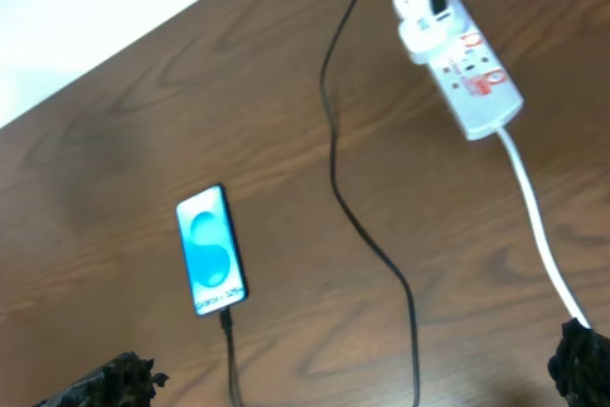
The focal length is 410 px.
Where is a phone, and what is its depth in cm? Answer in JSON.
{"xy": [203, 212], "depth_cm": 53.4}
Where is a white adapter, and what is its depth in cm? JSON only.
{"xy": [444, 40], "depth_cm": 43.2}
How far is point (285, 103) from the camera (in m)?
0.539
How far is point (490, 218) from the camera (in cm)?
42.4
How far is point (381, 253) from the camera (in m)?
0.454
